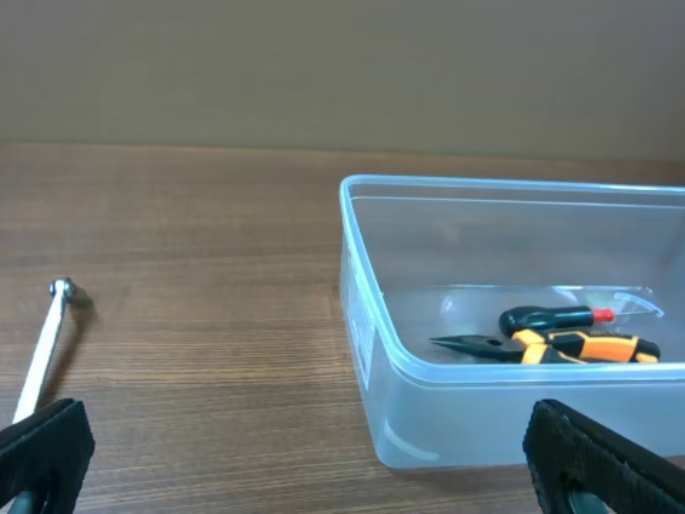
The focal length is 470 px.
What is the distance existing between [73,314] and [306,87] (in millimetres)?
378

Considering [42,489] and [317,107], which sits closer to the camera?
[42,489]

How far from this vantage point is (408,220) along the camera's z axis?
0.36 meters

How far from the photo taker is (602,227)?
15.28 inches

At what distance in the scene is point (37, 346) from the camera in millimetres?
283

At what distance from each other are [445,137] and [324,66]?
19.2cm

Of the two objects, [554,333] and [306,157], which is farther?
[306,157]

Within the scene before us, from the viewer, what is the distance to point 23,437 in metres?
0.07

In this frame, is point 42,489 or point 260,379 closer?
point 42,489

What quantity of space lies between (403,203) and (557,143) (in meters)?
0.42

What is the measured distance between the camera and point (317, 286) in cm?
38.5

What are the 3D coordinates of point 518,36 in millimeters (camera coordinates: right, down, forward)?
(211, -265, 569)

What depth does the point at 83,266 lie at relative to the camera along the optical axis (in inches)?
14.53

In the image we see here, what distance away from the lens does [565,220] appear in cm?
37.9

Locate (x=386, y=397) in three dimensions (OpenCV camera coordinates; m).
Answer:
(0.021, 0.069, 0.230)

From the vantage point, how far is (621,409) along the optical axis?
0.23m

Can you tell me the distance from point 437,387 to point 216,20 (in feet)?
1.56
